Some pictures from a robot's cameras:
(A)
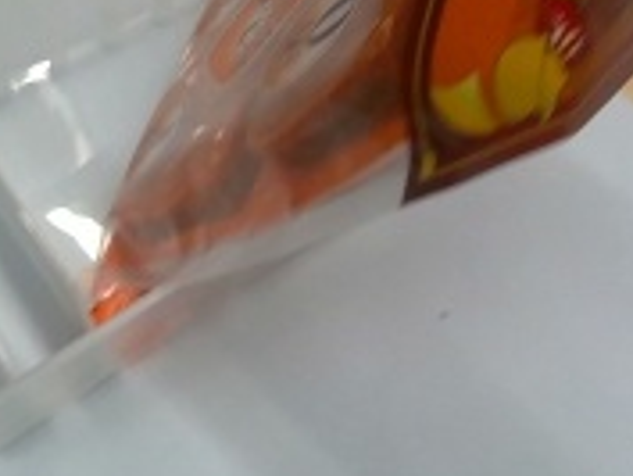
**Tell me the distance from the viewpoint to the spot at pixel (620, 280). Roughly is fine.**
Maybe 28 centimetres.

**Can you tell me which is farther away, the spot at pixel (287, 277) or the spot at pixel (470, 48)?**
Probably the spot at pixel (287, 277).

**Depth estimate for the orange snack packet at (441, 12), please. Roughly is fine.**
Approximately 14 centimetres.

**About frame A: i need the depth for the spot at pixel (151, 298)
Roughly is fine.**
Around 21 centimetres.

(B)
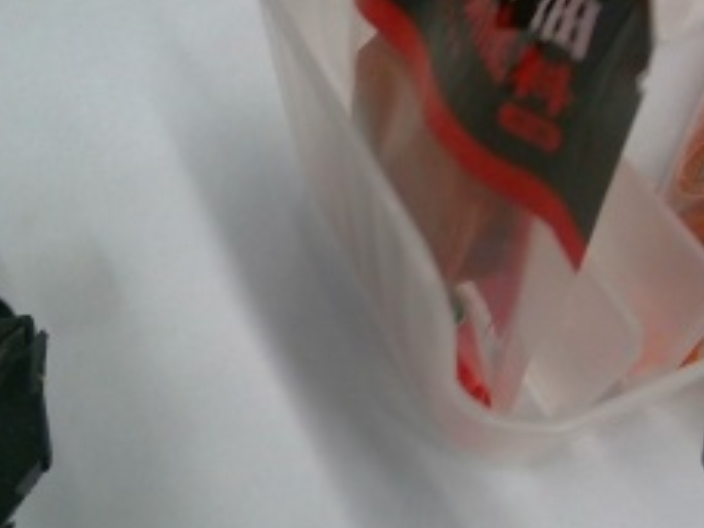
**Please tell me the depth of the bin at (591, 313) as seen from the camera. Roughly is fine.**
It's about 15 centimetres away.

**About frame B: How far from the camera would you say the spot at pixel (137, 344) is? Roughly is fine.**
The camera is 21 centimetres from the spot at pixel (137, 344).

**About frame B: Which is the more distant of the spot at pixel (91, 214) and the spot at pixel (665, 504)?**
I'd go with the spot at pixel (91, 214).

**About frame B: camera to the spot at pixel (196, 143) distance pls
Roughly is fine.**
25 centimetres, roughly.

